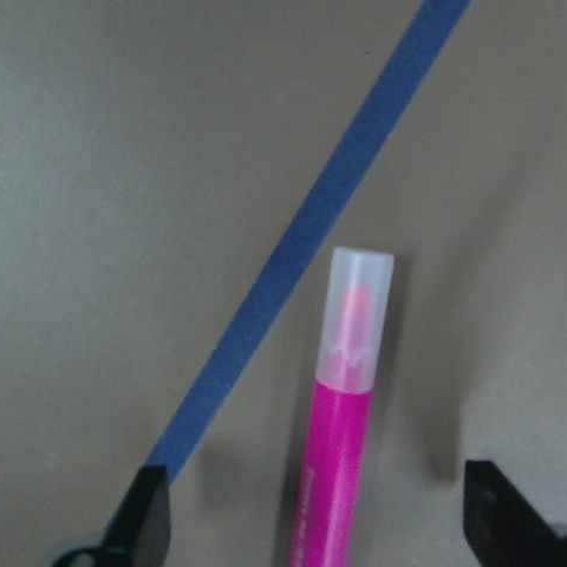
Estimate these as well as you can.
Input: How much lateral travel brings the tool tip in line with the pink pen at pixel (360, 274)?
Output: Roughly 11 mm to the right for the pink pen at pixel (360, 274).
